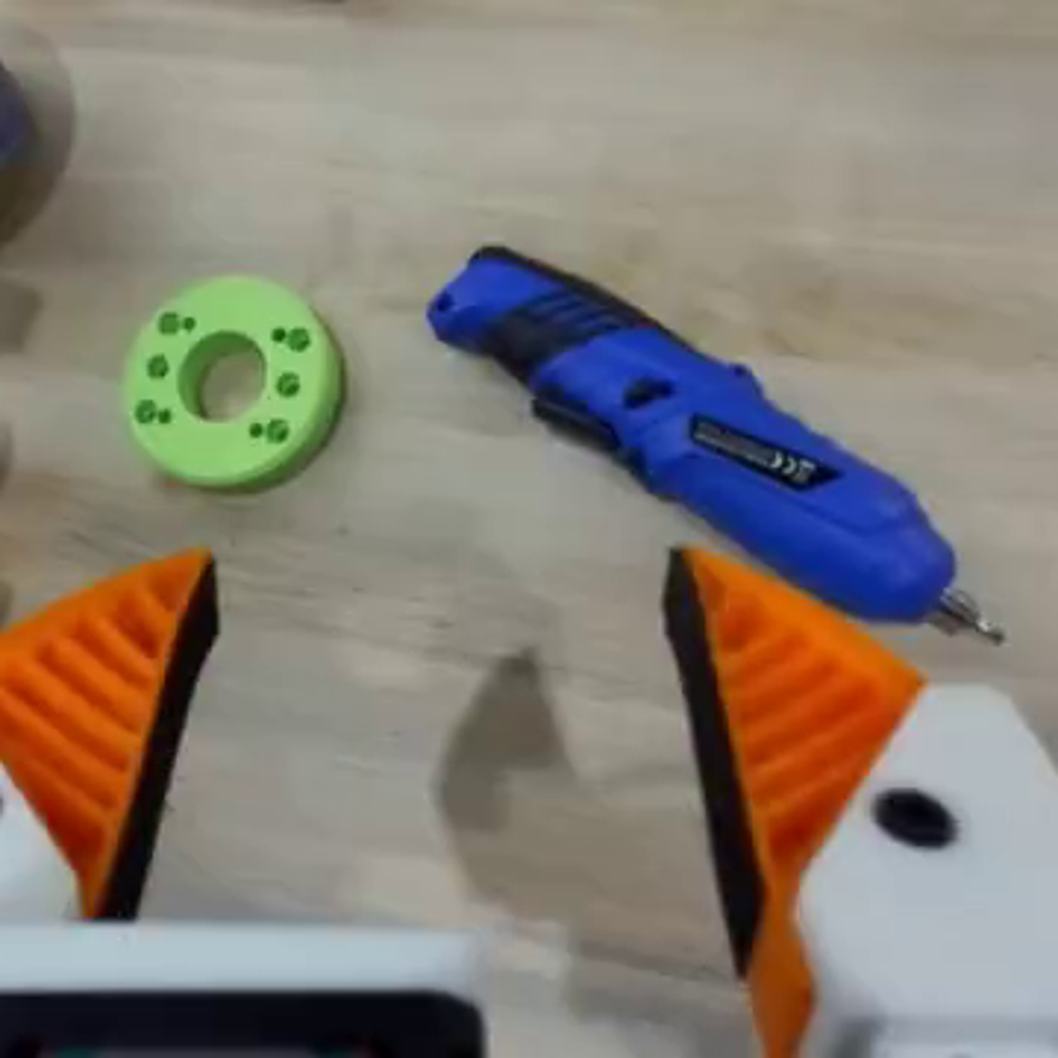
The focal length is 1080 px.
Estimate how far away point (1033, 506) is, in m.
0.375
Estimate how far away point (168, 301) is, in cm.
46.6
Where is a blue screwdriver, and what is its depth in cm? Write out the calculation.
Position in the image: (671, 407)
Endpoints: (458, 273), (983, 614)
Size in pixels = sqrt((983 - 458)**2 + (614 - 273)**2) = 626 px
Physical size ~ 22.1 cm
Distance from the camera = focal length * physical size / size in pixels = 1080 * 22.1 / 626 = 38.1 cm
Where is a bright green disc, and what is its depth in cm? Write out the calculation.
Position in the image: (233, 454)
Endpoints: (134, 434), (328, 336)
Size in pixels = sqrt((328 - 134)**2 + (434 - 336)**2) = 217 px
Physical size ~ 8.8 cm
Distance from the camera = focal length * physical size / size in pixels = 1080 * 8.8 / 217 = 43.8 cm
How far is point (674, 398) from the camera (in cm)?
36.6
